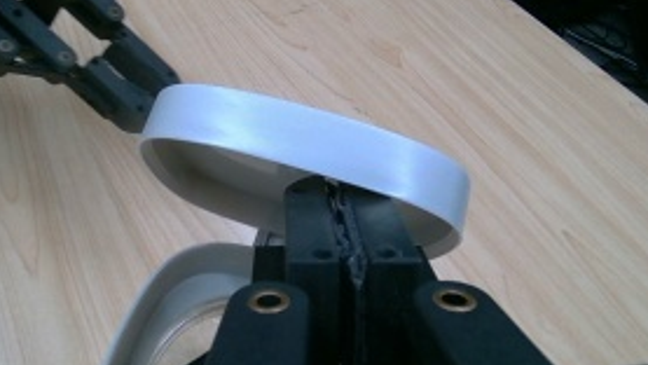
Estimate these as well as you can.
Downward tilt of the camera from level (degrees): 49
